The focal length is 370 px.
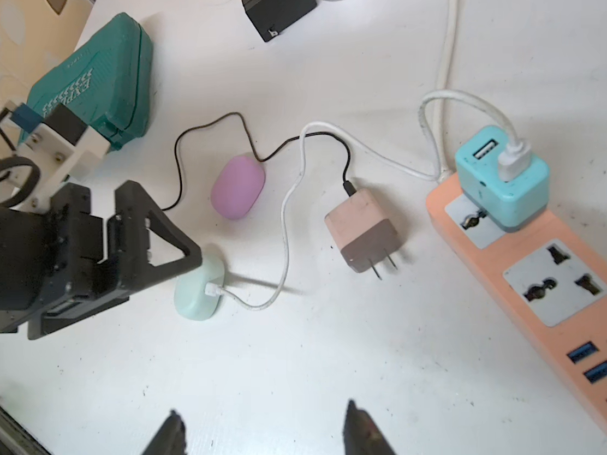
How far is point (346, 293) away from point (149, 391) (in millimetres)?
210

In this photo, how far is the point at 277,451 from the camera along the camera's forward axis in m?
0.27

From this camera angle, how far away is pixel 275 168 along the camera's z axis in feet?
1.18

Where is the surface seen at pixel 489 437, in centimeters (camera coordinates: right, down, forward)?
(10.5, 11.3, 22.5)

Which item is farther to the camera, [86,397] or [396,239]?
[86,397]

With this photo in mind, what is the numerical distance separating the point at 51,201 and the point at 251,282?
17.0cm

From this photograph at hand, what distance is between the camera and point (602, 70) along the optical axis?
10.51 inches

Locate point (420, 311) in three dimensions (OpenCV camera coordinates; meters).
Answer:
(0.078, 0.054, 0.262)

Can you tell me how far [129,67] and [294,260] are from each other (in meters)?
0.37

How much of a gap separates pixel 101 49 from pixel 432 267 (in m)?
0.52

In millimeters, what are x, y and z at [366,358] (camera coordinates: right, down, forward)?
(43, 86, 266)

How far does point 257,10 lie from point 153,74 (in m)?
0.21

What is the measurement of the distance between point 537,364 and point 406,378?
0.238 feet

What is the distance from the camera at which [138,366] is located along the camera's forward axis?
35.2 centimetres

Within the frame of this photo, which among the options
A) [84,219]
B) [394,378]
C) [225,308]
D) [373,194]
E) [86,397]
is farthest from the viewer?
[86,397]

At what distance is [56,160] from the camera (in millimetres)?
252

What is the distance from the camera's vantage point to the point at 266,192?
35.4 centimetres

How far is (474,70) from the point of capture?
1.002 feet

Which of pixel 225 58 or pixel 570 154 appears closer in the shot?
pixel 570 154

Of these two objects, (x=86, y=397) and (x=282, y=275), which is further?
(x=86, y=397)

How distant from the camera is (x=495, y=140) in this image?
203mm

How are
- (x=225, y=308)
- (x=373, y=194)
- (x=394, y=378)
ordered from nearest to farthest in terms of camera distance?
(x=394, y=378), (x=373, y=194), (x=225, y=308)

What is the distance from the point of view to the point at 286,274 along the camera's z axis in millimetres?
315
